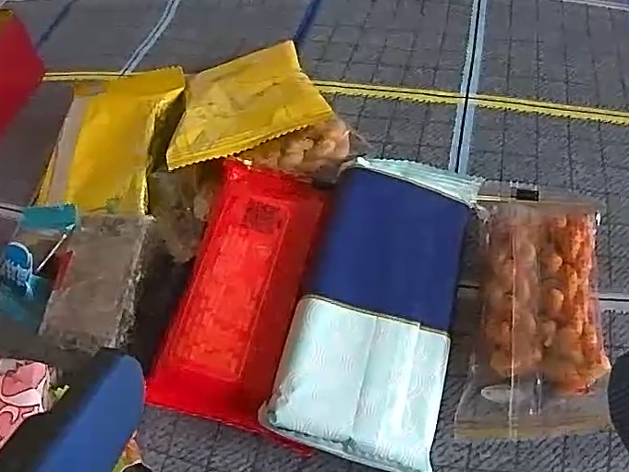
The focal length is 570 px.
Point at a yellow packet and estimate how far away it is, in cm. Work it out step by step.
Pixel: (259, 97)
Endpoints: (177, 127), (308, 79)
Apparent span = sqrt((308 - 177)^2 + (127 - 79)^2) = 140 px
Real span ≈ 6.3 cm
Depth = focal length * real span / apparent span = 570 * 6.3 / 140 = 25.6 cm
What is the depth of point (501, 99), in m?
0.285
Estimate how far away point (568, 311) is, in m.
0.186
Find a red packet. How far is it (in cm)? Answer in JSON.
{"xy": [228, 330], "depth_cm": 18.6}
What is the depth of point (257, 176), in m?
0.232
